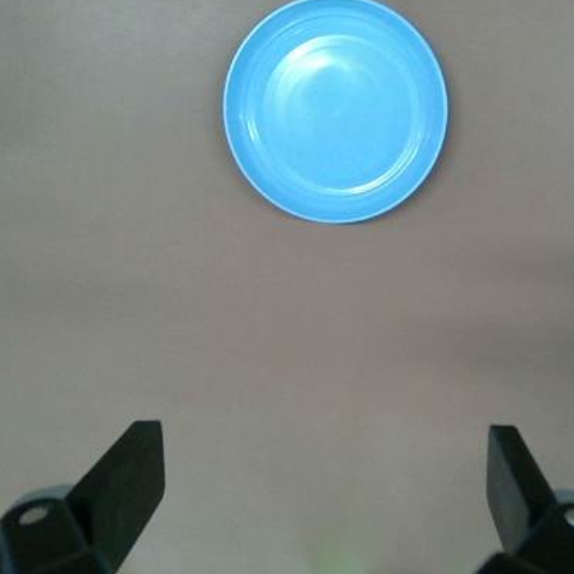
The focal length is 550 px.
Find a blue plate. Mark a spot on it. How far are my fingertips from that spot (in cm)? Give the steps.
Where the fingertips would meet: pixel (330, 435), depth ≈ 16.4 cm
Blue plate: pixel (336, 104), depth ≈ 50.4 cm
Forward = object depth − fingertip depth = 50.4 − 16.4 = 34.0 cm
Right of the fingertips ≈ -1.7 cm
Down from the fingertips ≈ -17.8 cm
Distance = √(forward² + right² + down²) = √(34.0² + (-1.7)² + (-17.8)²) = 38.4 cm
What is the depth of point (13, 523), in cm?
10.2
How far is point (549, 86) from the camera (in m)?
0.500
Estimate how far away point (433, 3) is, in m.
0.487
